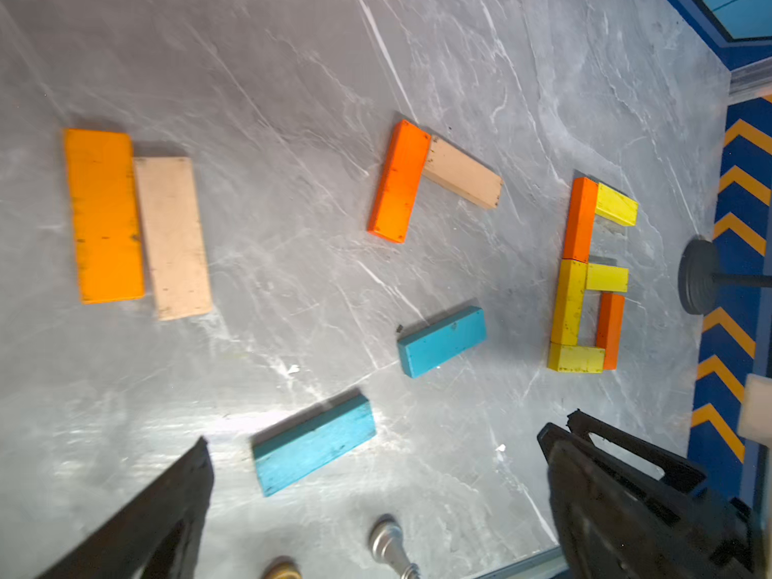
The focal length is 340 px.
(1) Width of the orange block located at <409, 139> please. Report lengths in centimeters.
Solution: To fit around the orange block located at <409, 139>, the fingers should spread 3.1 centimeters.
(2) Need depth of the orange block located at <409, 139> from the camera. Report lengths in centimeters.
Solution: The orange block located at <409, 139> sits 27.6 centimeters from the camera.
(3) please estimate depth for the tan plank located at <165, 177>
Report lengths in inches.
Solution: The distance from the camera to the tan plank located at <165, 177> is 7.9 inches.
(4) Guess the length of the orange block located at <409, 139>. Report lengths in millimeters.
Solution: The longest measurement of the orange block located at <409, 139> is around 90 millimeters.
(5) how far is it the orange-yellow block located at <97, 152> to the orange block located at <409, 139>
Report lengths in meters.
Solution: Taking depth into account, the orange-yellow block located at <97, 152> and the orange block located at <409, 139> are 0.202 meters apart.
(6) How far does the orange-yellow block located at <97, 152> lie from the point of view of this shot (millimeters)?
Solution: The range from the camera to the orange-yellow block located at <97, 152> is 184 millimeters.
